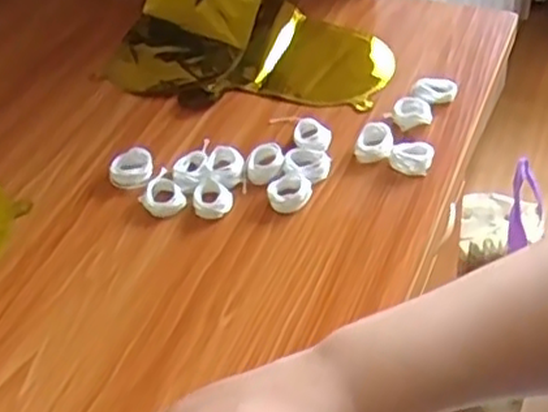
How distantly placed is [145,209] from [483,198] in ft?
2.555

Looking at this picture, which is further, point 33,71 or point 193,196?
point 33,71

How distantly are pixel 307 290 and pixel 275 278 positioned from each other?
23 millimetres

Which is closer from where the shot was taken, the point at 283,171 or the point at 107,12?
the point at 283,171

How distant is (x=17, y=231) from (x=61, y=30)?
0.838 feet

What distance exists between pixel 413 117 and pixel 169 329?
24.3 cm

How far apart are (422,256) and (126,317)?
193 mm

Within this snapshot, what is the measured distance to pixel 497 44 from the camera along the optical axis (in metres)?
0.639

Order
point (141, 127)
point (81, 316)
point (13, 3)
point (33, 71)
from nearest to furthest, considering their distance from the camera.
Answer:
point (81, 316), point (141, 127), point (33, 71), point (13, 3)

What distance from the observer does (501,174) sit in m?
1.519

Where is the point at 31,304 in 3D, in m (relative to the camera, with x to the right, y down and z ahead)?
(-0.153, 0.062, 0.494)

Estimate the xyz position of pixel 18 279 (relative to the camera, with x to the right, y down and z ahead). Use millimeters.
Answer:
(-167, 48, 509)

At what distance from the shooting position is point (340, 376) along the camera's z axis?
14.48 inches

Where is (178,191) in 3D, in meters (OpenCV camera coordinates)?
(-0.067, -0.011, 0.544)

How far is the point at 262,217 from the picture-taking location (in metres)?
0.524

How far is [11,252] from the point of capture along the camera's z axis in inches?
20.73

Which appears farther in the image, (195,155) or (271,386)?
(195,155)

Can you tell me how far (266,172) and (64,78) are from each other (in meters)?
0.228

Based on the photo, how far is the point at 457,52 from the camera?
2.115 ft

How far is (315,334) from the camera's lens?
1.478 ft

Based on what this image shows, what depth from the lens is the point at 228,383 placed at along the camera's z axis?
0.378 meters

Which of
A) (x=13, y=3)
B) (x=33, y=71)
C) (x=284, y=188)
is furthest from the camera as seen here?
(x=13, y=3)

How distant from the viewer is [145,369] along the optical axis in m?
0.448
